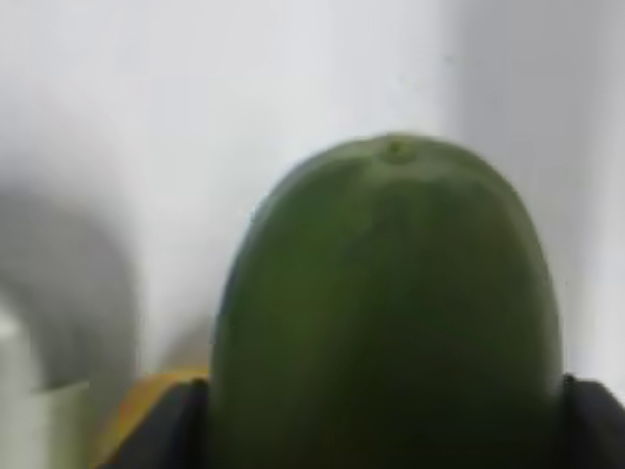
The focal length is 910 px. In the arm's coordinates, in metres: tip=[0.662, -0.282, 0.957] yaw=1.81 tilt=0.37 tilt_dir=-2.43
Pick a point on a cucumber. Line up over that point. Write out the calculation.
Cucumber: at (385, 321)
Where the gripper would land: (382, 443)
Error right in the image ≈ 0.005 m
Error up in the image ≈ 0.021 m
Image right, in the arm's axes = (cos(yaw), sin(yaw)) = (cos(1.81), sin(1.81)) = (-0.237, 0.972)
Image up, in the arm's axes = (-sin(yaw), cos(yaw)) = (-0.972, -0.237)
Move = error right × image right + error up × image up = 0.005 × (-0.237, 0.972) + 0.021 × (-0.972, -0.237) = (-0.022, 0.000) m
New position = tip + move = (0.662, -0.282) + (-0.022, 0.000) = (0.640, -0.282) m
Distance to move = √((-0.022)² + 0.000²) = 0.022 m
Lined up before moving (within 0.02 m)? 0.022 ≥ 0.02, so no
